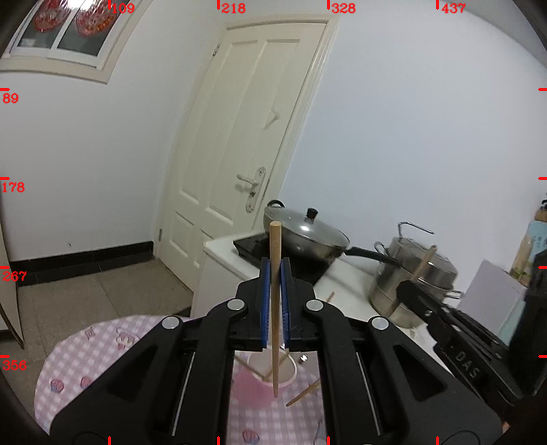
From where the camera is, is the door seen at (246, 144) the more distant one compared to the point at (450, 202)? Yes
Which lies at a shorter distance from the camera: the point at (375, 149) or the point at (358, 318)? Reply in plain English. The nearer one is the point at (358, 318).
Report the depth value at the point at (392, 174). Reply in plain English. The depth is 80.2 cm.
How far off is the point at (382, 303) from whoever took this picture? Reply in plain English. 54.7 cm.
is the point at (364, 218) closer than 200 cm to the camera Yes
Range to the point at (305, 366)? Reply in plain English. Somewhere near 48.3 cm.
